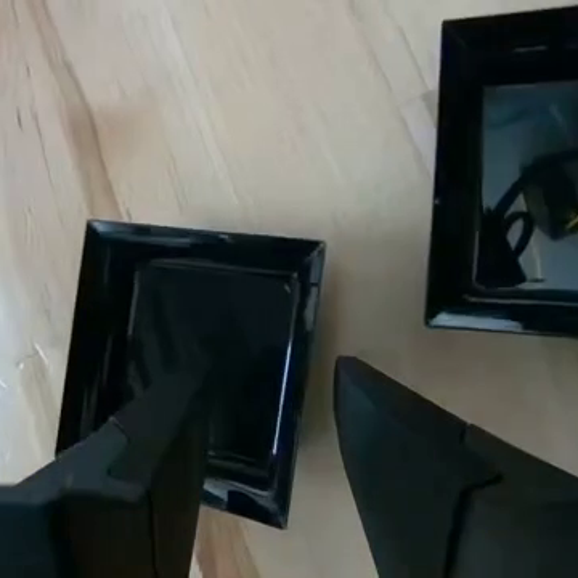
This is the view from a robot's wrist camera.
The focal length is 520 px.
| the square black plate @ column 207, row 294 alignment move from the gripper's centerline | Left by 1.6 centimetres; up by 1.0 centimetres |
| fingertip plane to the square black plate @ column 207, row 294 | 2.7 centimetres |
